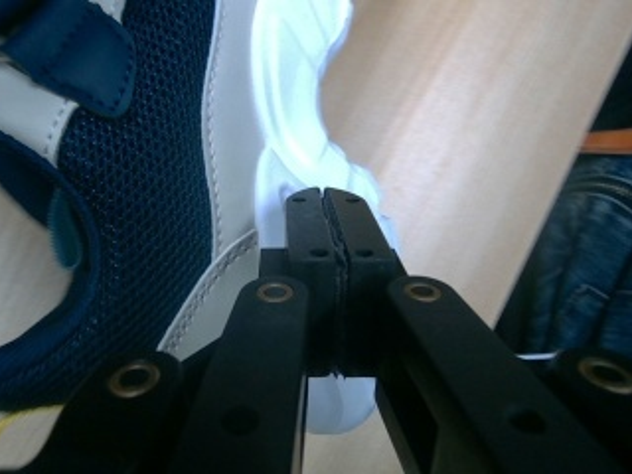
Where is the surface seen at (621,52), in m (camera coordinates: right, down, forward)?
(0.161, -0.098, 0.234)

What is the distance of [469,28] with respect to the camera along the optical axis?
216 millimetres

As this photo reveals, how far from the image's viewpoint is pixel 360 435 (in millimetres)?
191

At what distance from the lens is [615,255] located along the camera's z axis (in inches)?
9.87

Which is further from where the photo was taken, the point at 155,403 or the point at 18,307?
the point at 18,307

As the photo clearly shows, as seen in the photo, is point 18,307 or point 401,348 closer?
point 401,348

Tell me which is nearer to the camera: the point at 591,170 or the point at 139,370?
the point at 139,370

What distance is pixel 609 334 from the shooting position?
0.780 feet

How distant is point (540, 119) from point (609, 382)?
192 millimetres

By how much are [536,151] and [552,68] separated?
0.148 ft

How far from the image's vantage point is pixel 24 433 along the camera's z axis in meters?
0.164

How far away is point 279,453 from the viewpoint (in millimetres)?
47

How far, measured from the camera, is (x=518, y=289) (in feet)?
0.905

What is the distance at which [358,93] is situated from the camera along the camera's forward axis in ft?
0.663

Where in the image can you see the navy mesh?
(141, 149)

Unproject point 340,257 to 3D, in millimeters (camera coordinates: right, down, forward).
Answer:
(5, 4, 93)

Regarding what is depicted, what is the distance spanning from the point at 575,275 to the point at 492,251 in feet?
0.277
